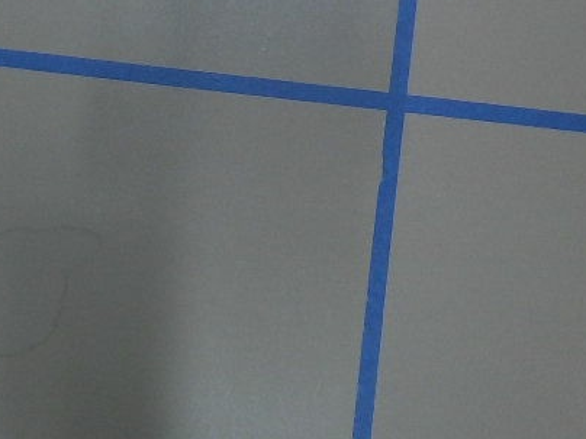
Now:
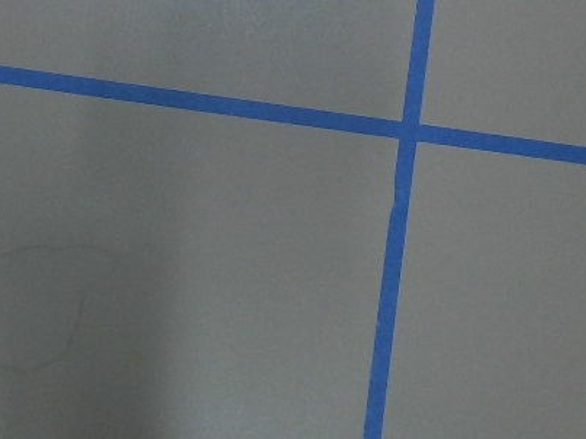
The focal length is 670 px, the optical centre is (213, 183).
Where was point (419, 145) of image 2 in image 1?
[407, 116]
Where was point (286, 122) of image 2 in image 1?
[270, 96]
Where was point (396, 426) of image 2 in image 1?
[388, 403]
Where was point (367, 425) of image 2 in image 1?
[359, 402]
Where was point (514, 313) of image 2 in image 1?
[507, 286]
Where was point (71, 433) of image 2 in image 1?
[59, 417]
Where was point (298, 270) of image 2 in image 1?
[285, 246]
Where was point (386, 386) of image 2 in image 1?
[377, 362]
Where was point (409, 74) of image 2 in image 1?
[396, 44]
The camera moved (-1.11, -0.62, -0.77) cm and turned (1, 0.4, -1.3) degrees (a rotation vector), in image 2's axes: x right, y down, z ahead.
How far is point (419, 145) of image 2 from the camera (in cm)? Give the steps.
Same point in image 1: (407, 116)
Lens distortion: small
Corrected for the turn = (407, 116) rotated by (-1, -0.4, 1.3) degrees = (403, 132)
Disparity in x = 403 - 419 = -16 px
Pixels from centre = 403 - 213 = 190 px
Depth = (focal length * move right - pixels from centre * move ahead) / disparity = (670 * (-1.11) - 190 * (-0.77)) / (-16) = (-743.7 - (-146.3)) / (-16) = -597.4 / (-16) = 37.3 cm
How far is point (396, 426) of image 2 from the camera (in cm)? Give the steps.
Same point in image 1: (388, 403)
Lens distortion: small
Corrected for the turn = (388, 403) rotated by (-1, -0.4, 1.3) degrees = (379, 420)
Disparity in x = 379 - 396 = -17 px
Pixels from centre = 379 - 213 = 166 px
Depth = (focal length * move right - pixels from centre * move ahead) / disparity = (670 * (-1.11) - 166 * (-0.77)) / (-17) = (-743.7 - (-127.82)) / (-17) = -615.88 / (-17) = 36.2 cm
